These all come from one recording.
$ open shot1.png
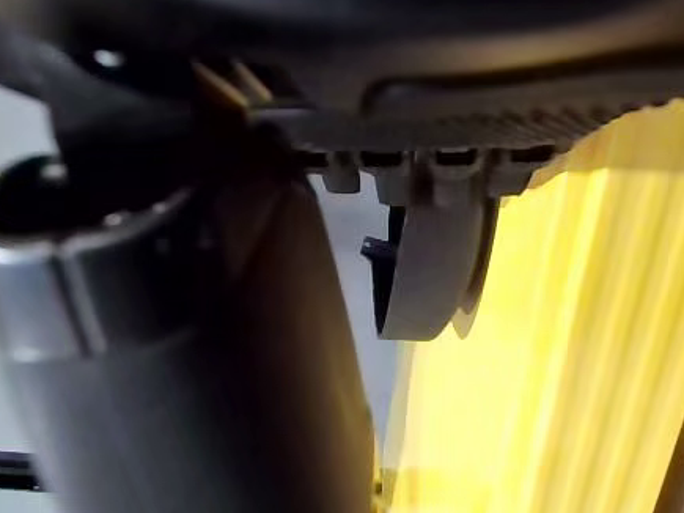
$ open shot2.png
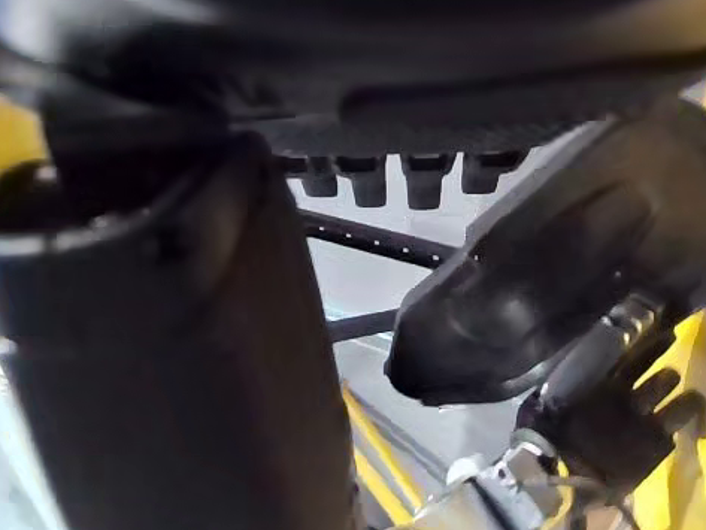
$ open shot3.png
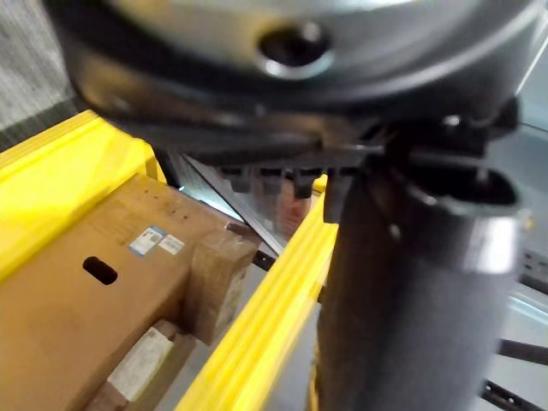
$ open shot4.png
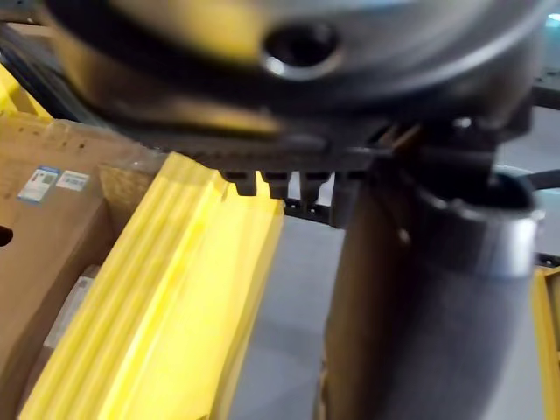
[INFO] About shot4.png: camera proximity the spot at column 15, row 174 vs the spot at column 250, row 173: the spot at column 250, row 173
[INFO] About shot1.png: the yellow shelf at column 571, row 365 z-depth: 0.118 meters
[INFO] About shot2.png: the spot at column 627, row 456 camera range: 0.271 meters
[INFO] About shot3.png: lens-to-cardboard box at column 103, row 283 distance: 0.485 meters
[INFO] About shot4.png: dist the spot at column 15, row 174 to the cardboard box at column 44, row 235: 0.157 meters
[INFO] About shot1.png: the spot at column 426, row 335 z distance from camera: 0.216 meters
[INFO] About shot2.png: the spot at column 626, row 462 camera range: 0.270 meters
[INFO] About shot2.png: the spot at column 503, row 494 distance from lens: 0.257 meters
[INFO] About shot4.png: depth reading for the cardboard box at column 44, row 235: 0.373 meters
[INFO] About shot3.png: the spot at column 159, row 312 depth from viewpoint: 0.469 meters
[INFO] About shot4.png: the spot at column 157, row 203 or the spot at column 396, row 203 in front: the spot at column 396, row 203
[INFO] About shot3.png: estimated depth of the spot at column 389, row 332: 0.043 meters
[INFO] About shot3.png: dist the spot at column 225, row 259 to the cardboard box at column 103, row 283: 0.239 meters
